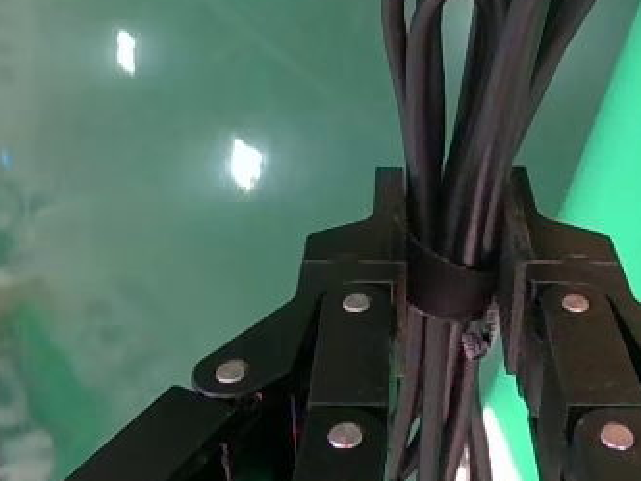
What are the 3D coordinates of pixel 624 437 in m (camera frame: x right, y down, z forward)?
(0.034, 0.022, 0.093)

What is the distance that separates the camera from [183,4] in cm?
72.8

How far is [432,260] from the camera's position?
150mm

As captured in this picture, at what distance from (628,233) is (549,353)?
33.5 cm

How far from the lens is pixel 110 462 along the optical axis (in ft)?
0.32

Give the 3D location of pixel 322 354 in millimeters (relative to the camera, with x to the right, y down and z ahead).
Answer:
(1, 15, 111)

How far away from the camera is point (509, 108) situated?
0.14m

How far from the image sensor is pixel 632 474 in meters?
0.09

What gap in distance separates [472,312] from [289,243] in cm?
53.1

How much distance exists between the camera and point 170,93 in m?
0.79

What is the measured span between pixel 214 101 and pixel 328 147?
0.16 metres

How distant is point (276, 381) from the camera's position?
110 mm

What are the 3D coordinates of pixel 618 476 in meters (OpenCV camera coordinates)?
(0.032, 0.025, 0.088)

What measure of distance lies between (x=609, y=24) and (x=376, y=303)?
331mm

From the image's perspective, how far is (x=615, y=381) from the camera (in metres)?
0.10

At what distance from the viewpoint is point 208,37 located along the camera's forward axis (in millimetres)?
709
